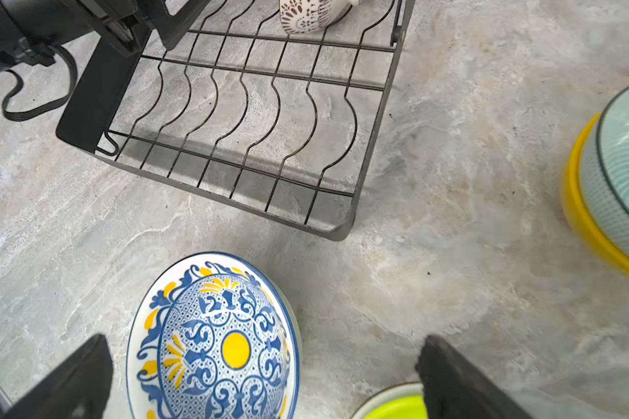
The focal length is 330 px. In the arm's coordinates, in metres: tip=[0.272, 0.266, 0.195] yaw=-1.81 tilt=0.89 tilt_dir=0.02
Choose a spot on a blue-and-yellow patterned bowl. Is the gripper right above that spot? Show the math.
Blue-and-yellow patterned bowl: pixel (213, 346)
Going straight down, the gripper lands at: (340, 326)
Offset right in the picture ≈ -0.094 m
Offset up in the picture ≈ -0.014 m
Picture right, in the arm's axes = (cos(yaw), sin(yaw)) = (cos(-1.81), sin(-1.81)) = (-0.237, -0.972)
Picture up, in the arm's axes = (-sin(yaw), cos(yaw)) = (0.972, -0.237)
Move = offset right × picture right + offset up × picture up = -0.094 × (-0.237, -0.972) + (-0.014) × (0.972, -0.237) = (0.009, 0.095) m
Target = tip + move = (0.272, 0.266) + (0.009, 0.095) = (0.281, 0.361) m
Distance to move = √(0.009² + 0.095²) = 0.095 m
Lined up (within 0.02 m)? 0.095 ≥ 0.02, so no
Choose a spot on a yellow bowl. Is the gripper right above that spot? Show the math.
Yellow bowl: pixel (578, 217)
Going straight down, the gripper lands at: (340, 326)
Offset right in the picture ≈ 0.148 m
Offset up in the picture ≈ 0.059 m
Picture right, in the arm's axes = (cos(yaw), sin(yaw)) = (cos(-1.81), sin(-1.81)) = (-0.237, -0.972)
Picture up, in the arm's axes = (-sin(yaw), cos(yaw)) = (0.972, -0.237)
Move = offset right × picture right + offset up × picture up = 0.148 × (-0.237, -0.972) + 0.059 × (0.972, -0.237) = (0.022, -0.158) m
Target = tip + move = (0.272, 0.266) + (0.022, -0.158) = (0.294, 0.108) m
Distance to move = √(0.022² + (-0.158)²) = 0.160 m
Lined up (within 0.02 m)? 0.160 ≥ 0.02, so no
